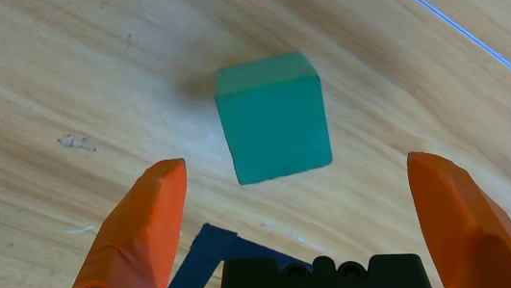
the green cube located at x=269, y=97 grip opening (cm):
4
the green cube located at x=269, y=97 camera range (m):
0.14
